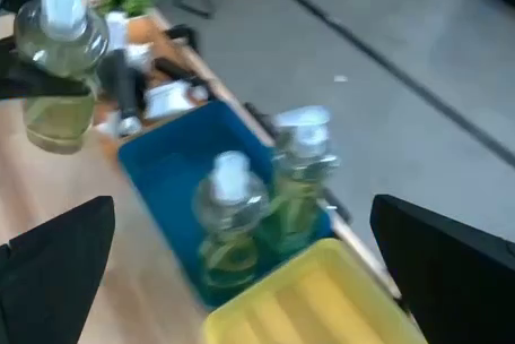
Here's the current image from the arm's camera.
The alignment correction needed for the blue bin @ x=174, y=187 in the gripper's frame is 3 in left and 8 in down.
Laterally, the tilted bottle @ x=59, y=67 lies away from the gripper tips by 5 in left.
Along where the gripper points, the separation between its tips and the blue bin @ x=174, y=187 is 16 in.
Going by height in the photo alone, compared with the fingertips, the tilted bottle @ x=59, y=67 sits higher.
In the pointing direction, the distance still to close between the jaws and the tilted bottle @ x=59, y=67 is 6 in.
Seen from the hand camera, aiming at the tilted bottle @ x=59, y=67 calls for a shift up.
